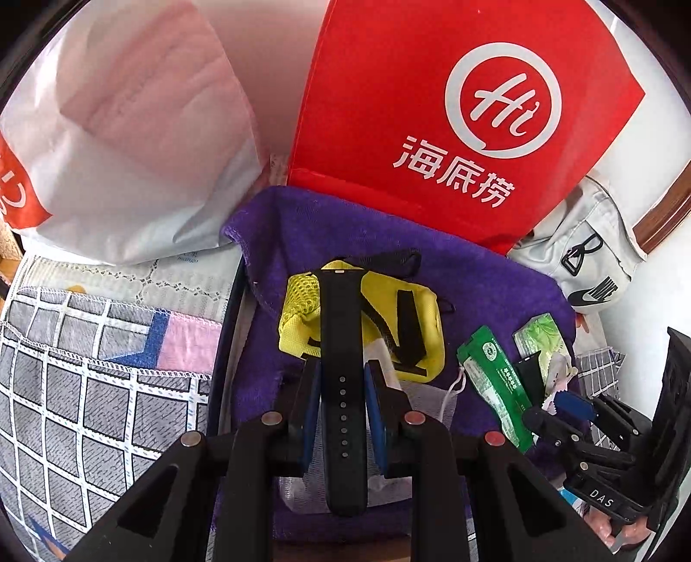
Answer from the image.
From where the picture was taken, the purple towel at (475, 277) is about 22 cm away.
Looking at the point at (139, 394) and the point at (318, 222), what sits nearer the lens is the point at (139, 394).
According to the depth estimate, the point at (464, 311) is 21 cm from the camera.
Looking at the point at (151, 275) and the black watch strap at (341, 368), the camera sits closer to the black watch strap at (341, 368).
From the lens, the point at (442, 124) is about 12 cm away.
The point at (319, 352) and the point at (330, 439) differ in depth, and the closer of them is the point at (330, 439).
